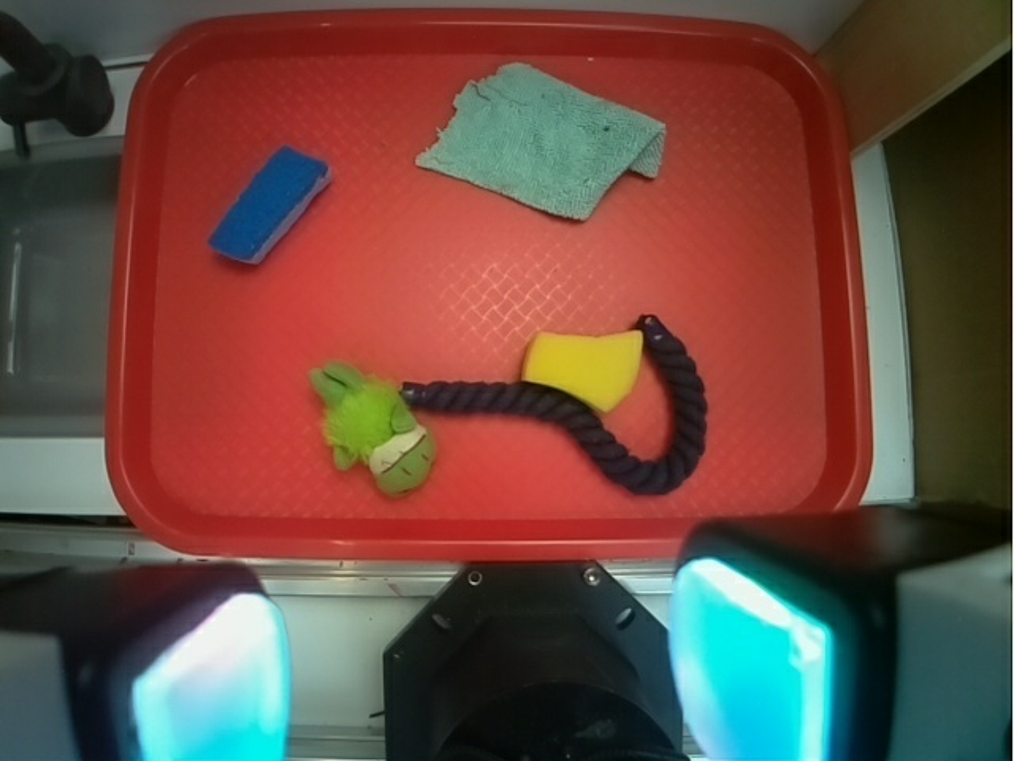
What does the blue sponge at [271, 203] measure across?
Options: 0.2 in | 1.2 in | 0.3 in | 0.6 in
1.2 in
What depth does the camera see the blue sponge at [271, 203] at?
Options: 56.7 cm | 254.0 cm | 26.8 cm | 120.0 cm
26.8 cm
